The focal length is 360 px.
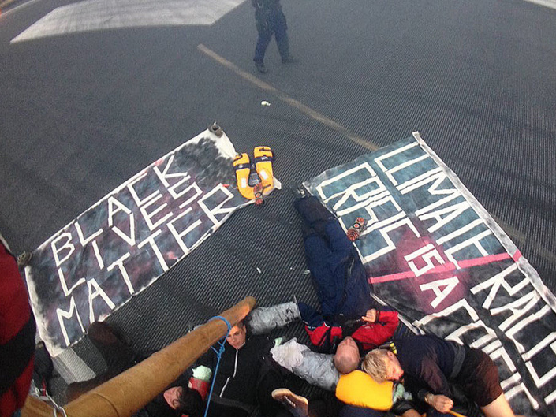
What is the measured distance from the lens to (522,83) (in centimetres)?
259

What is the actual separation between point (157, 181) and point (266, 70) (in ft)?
4.29

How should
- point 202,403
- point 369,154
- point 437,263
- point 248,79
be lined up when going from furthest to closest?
point 248,79 > point 369,154 > point 437,263 > point 202,403

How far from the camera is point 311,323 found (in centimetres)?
179

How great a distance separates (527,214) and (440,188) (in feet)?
1.60

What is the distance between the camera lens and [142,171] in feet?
8.27

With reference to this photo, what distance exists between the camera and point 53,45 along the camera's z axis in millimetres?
3541

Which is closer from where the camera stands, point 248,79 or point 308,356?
point 308,356

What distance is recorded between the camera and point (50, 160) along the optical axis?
8.96 feet

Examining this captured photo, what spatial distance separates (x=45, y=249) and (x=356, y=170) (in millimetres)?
2025

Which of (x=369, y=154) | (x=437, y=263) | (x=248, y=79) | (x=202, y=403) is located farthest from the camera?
(x=248, y=79)

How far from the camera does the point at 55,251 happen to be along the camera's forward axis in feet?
7.51

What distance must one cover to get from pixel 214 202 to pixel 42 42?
9.09 ft

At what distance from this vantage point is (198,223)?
2243 mm

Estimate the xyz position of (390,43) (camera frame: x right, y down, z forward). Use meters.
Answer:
(0.95, -1.39, 3.00)

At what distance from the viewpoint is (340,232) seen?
1971mm

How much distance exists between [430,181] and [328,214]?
0.67m

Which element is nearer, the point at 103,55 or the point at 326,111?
the point at 326,111

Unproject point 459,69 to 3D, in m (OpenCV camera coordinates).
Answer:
(1.40, -1.07, 2.72)

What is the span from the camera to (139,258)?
2.16m

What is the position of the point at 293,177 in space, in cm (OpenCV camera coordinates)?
(10, -20, 233)

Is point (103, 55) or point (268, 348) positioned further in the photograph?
point (103, 55)

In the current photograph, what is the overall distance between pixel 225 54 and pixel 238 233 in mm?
1819
